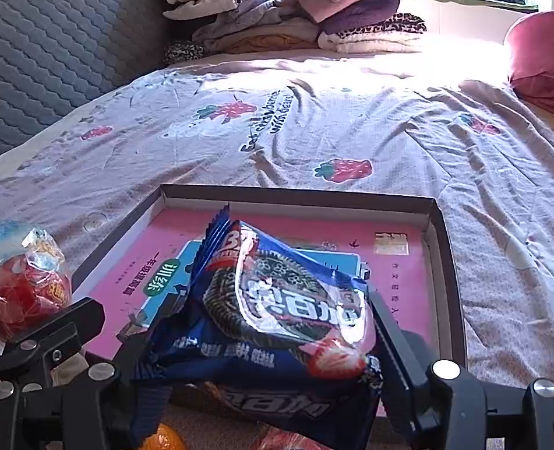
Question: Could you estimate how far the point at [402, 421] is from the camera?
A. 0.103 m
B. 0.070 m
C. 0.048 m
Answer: B

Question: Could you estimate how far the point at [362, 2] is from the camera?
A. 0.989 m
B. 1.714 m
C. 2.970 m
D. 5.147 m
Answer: A

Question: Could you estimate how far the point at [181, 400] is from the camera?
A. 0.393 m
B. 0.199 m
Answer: B

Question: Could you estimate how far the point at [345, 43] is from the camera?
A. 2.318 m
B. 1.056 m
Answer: B

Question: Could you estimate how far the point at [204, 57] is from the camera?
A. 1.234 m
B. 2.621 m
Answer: A

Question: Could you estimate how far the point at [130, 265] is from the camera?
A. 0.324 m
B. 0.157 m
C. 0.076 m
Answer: A

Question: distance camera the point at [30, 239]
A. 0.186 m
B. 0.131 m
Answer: B

